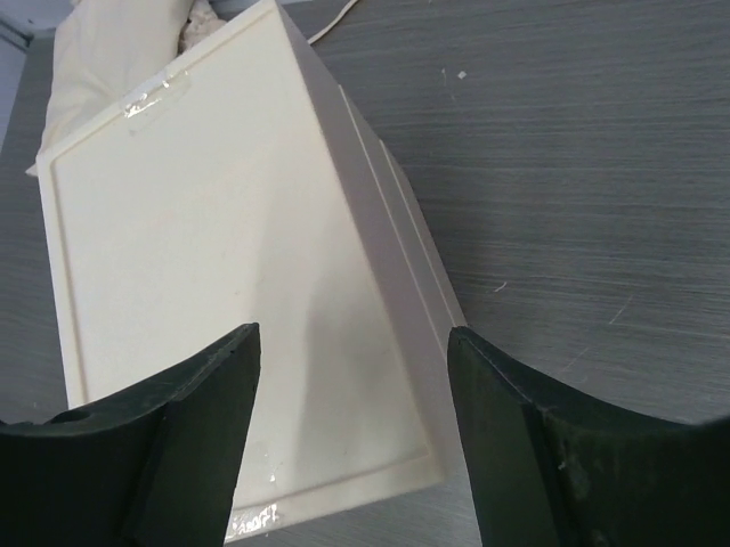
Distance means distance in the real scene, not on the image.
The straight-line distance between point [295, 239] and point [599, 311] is 27.7 cm.
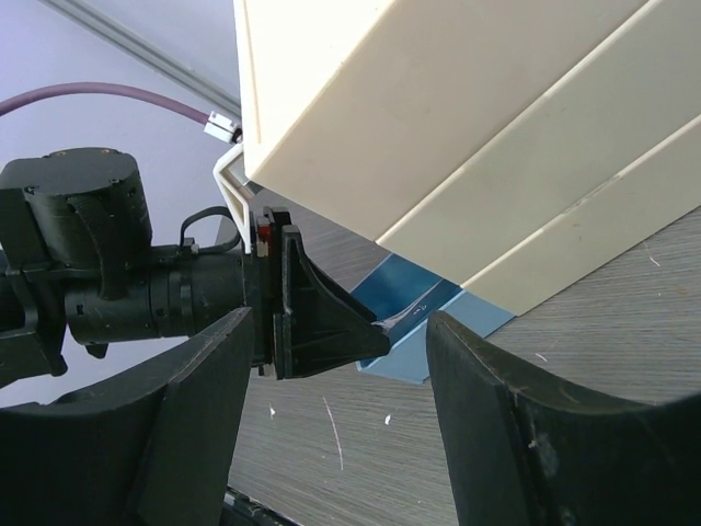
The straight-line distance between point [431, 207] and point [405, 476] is 24.7 cm.
